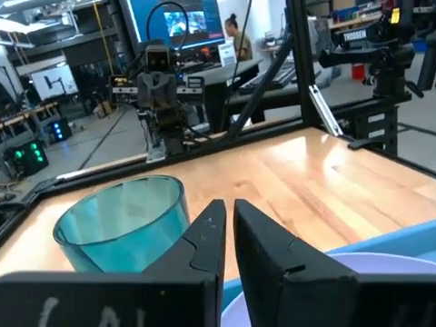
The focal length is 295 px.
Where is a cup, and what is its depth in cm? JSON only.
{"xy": [125, 222], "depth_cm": 23.5}
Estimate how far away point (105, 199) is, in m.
0.232
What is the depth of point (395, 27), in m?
0.673
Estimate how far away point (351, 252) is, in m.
0.279
